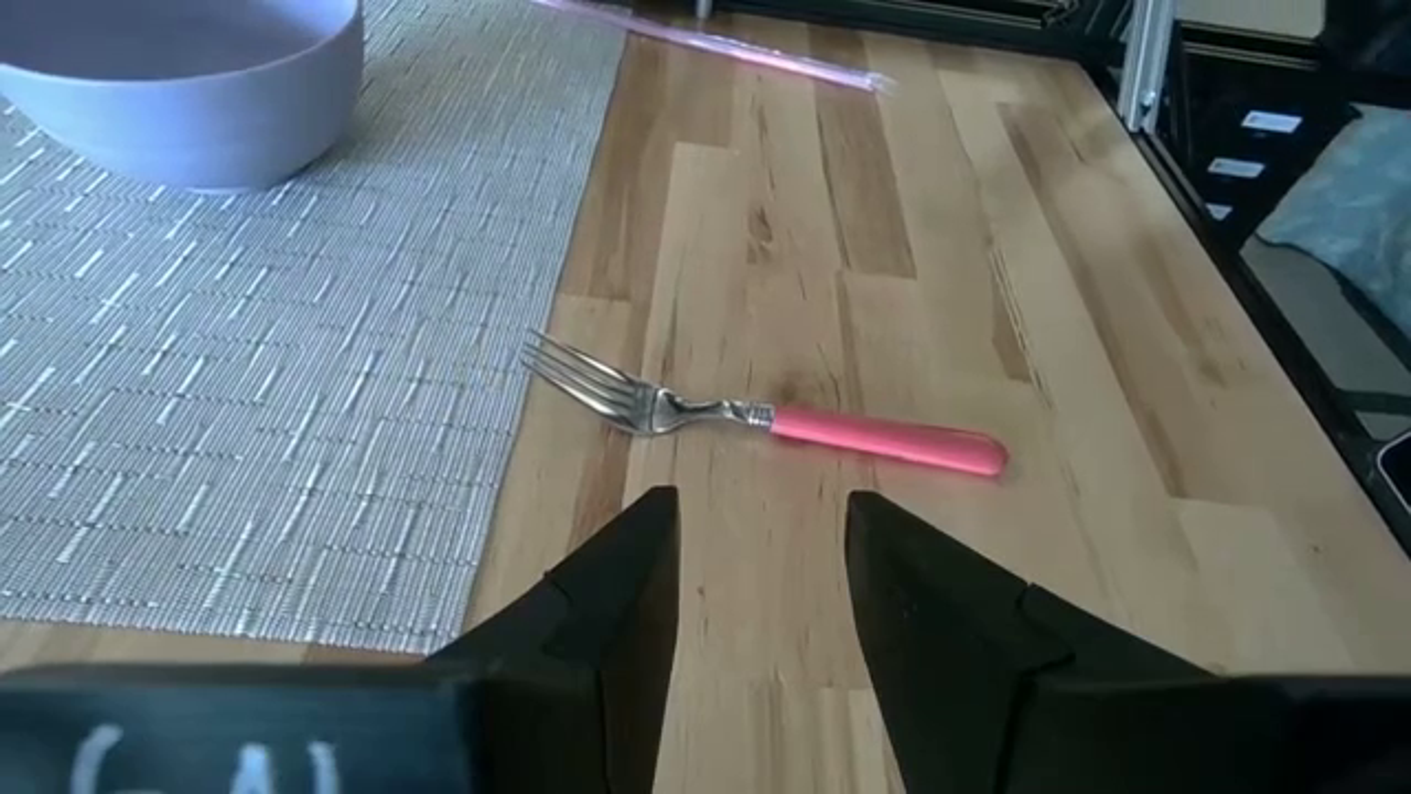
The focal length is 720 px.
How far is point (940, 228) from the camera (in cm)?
39.8
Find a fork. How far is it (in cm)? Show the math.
Location: (761, 415)
Endpoints: (534, 372), (996, 476)
Apparent size = √((996 - 534)² + (476 - 372)²) = 474 px
Physical size ≈ 19.3 cm
Depth = focal length · physical size / apparent size = 720 · 19.3 / 474 = 29.3 cm
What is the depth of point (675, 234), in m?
0.37
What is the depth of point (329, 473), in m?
0.25
